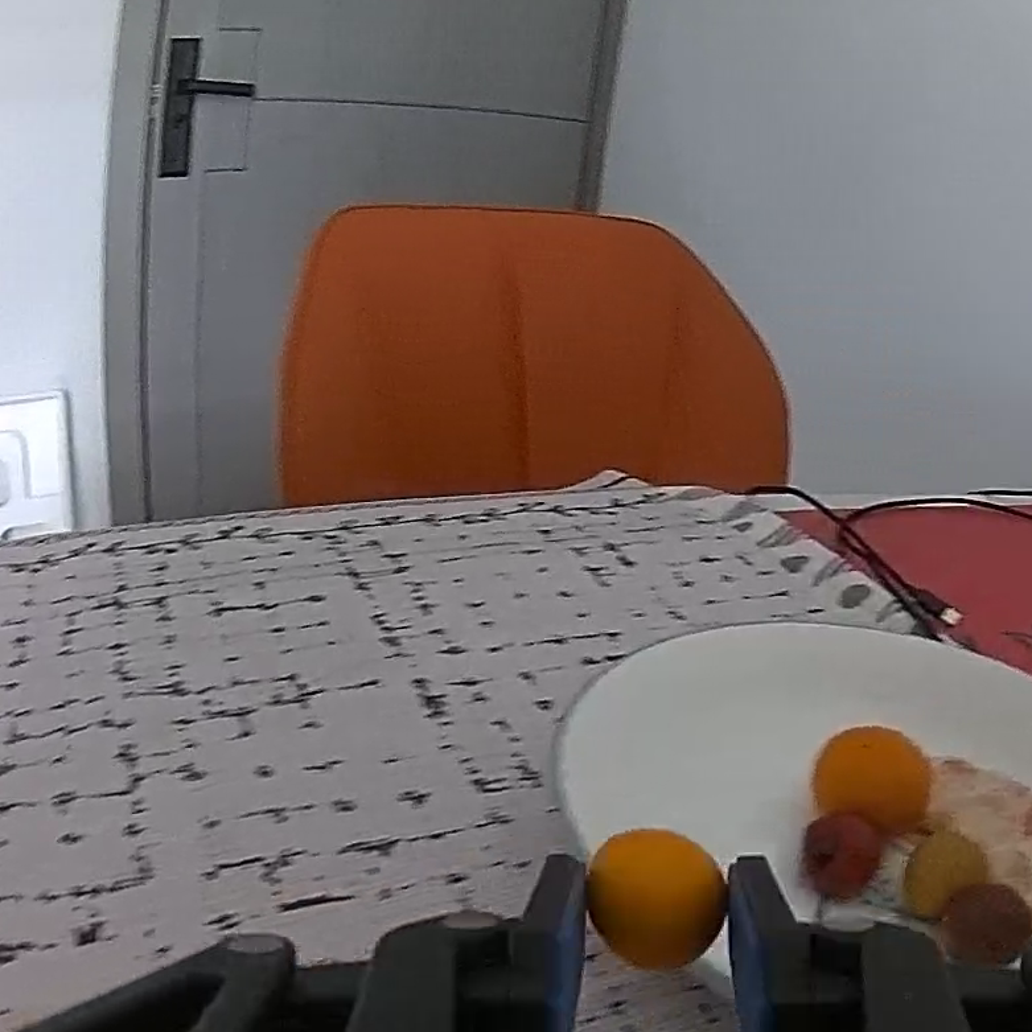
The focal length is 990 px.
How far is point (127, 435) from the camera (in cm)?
144.9
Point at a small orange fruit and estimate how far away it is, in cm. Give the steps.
Location: (653, 882)
Opposite edges: (656, 830), (656, 967)
Span in the image = 967 − 830 = 137 px
Real span ≈ 2.0 cm
Depth = focal length × real span / span in the image = 990 × 2.0 / 137 = 14.5 cm
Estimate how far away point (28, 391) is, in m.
1.331
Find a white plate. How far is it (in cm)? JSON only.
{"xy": [704, 732], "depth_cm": 32.0}
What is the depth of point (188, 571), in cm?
41.8
